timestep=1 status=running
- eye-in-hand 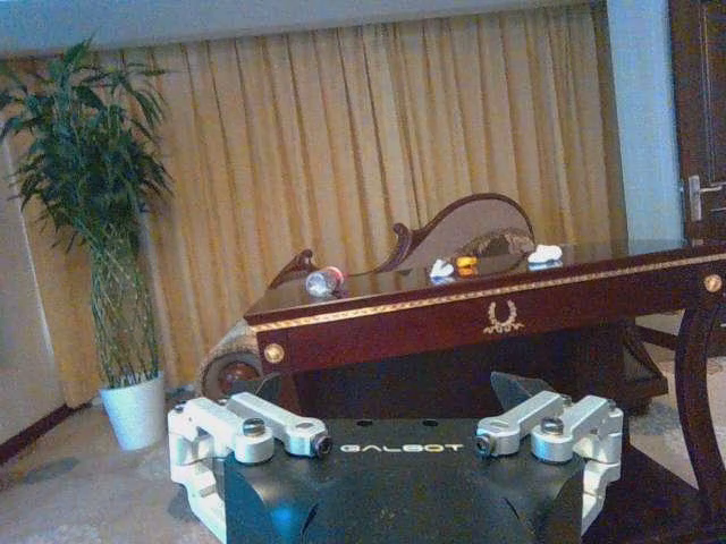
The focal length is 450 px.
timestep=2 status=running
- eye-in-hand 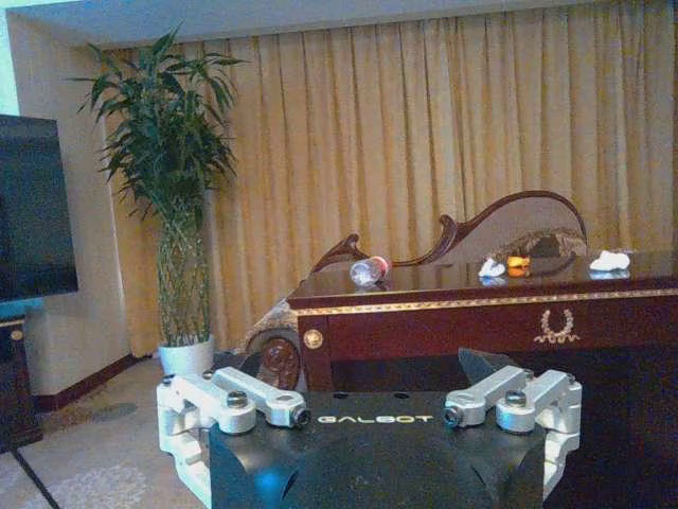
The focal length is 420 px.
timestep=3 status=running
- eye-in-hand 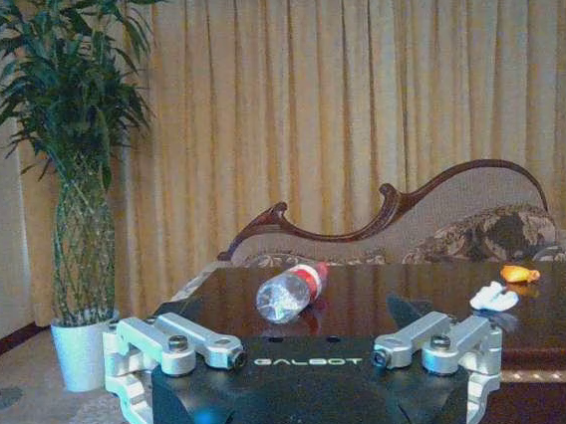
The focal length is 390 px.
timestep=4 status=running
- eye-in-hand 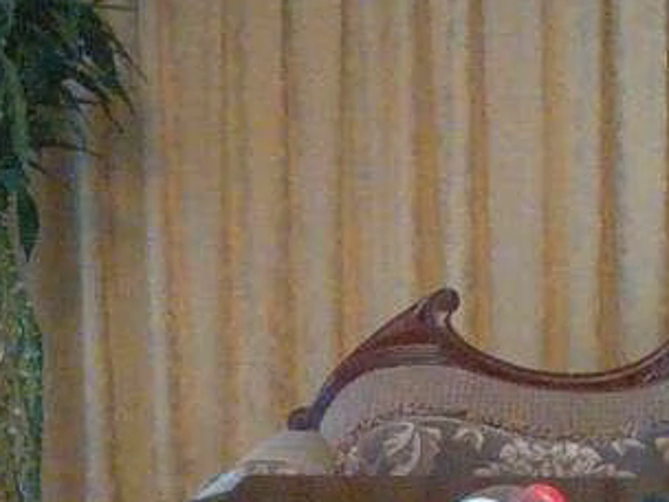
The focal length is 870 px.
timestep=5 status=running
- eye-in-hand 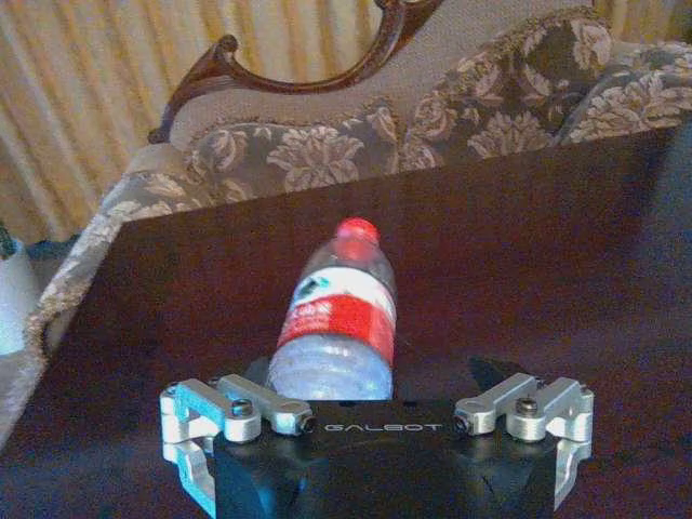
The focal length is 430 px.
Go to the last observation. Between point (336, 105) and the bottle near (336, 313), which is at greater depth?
Point (336, 105)

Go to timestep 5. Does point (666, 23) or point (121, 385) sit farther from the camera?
Point (666, 23)

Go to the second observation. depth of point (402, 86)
Roughly 10 ft

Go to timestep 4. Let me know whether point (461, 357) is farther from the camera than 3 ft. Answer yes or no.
Yes

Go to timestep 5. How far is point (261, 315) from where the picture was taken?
Roughly 1 ft

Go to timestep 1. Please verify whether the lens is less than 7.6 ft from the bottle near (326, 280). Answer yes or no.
Yes

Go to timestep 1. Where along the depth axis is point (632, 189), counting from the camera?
Roughly 9 ft

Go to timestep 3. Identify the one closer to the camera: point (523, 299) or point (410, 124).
Point (523, 299)

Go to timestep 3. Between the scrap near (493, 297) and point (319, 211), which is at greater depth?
Point (319, 211)

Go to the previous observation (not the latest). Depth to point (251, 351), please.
Roughly 8 ft

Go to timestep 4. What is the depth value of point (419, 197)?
Roughly 8 ft

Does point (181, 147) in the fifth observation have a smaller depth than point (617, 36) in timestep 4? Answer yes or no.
Yes

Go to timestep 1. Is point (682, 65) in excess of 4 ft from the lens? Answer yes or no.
Yes

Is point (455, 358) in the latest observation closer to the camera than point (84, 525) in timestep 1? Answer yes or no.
Yes

